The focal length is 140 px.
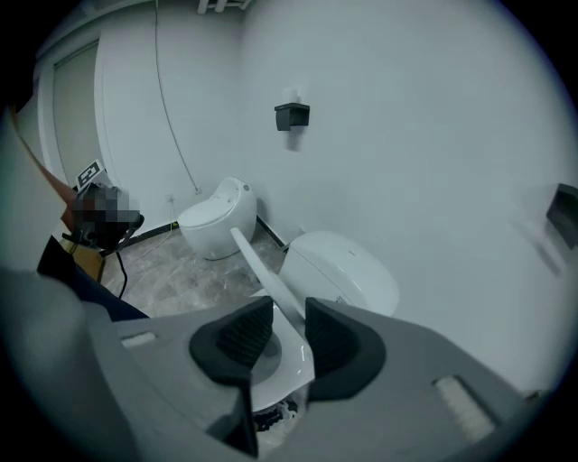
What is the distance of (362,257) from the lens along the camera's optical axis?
376 millimetres

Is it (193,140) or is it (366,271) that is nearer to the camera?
(366,271)

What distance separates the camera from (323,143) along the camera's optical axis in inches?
23.01

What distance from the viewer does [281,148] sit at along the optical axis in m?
0.860

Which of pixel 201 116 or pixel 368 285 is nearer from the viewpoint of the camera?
pixel 368 285

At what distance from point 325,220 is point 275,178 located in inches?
22.33

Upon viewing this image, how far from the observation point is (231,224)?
1026 mm

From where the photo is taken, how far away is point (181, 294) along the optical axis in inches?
32.62

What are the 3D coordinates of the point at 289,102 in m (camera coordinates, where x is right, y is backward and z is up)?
(-0.009, -0.580, 0.690)

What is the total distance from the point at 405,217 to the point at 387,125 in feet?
1.088

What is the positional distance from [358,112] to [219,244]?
1.208 m

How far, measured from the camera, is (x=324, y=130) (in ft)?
1.811

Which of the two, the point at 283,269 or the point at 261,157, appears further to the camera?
the point at 261,157

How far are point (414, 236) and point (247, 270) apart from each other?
112.1cm

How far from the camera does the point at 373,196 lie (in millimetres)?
487

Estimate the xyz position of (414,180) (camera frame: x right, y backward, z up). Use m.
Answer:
(0.407, -0.342, 0.160)

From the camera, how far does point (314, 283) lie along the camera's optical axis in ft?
1.405

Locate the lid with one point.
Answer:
[258, 266]
